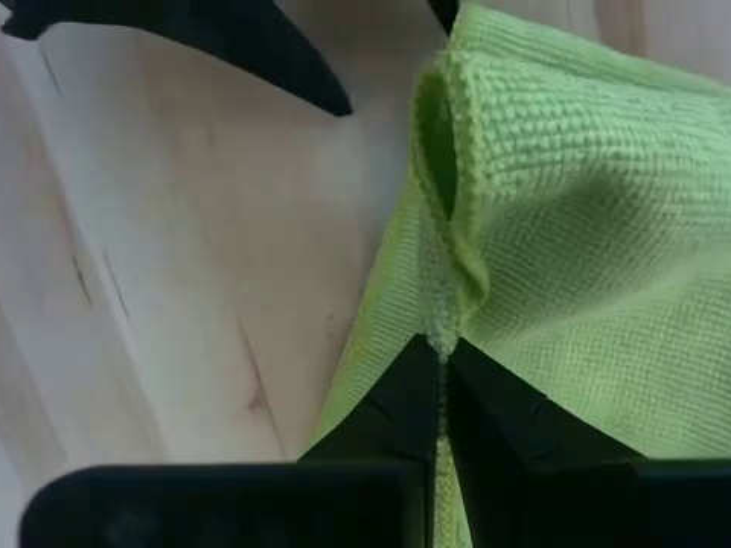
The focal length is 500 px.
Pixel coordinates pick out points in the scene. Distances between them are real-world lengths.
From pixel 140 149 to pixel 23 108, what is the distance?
0.147ft

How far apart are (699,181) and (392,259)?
82 mm

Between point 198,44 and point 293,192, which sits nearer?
point 198,44

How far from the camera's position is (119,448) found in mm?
197

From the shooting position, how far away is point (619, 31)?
0.130 m

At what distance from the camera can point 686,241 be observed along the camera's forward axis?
0.361 ft

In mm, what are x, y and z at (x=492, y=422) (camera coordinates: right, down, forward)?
(18, 21, 69)

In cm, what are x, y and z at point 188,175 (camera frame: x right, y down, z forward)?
(-5.8, -3.2, 16.8)

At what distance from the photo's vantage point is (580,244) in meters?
0.112

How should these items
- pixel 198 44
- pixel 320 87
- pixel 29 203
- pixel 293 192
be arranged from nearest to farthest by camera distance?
pixel 198 44 < pixel 320 87 < pixel 293 192 < pixel 29 203

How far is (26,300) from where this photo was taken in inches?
7.60

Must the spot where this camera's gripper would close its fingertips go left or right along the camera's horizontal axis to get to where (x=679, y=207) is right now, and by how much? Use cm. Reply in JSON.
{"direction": "right", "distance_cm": 5.0}

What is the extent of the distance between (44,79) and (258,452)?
0.147 m

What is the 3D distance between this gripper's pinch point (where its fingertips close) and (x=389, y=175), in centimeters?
6.8

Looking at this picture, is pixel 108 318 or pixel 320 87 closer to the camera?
pixel 320 87

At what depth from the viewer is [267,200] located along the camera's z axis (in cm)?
16.4

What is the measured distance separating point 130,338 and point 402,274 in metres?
0.106

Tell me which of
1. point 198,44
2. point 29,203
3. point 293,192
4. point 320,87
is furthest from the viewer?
point 29,203

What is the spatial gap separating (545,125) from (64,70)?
0.159 m

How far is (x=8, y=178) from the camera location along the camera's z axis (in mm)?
184

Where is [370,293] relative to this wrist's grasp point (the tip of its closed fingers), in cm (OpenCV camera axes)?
(-1.8, -1.3, 4.7)

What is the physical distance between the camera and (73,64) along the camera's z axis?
17.0cm

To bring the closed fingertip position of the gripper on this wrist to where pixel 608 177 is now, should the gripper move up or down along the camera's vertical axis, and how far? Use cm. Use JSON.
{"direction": "up", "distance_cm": 3.9}

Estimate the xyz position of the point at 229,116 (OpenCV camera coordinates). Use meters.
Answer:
(-0.043, -0.050, 0.161)

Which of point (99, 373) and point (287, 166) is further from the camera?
point (99, 373)

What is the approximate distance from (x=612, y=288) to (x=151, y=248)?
148 mm

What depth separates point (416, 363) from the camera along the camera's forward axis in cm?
8.9
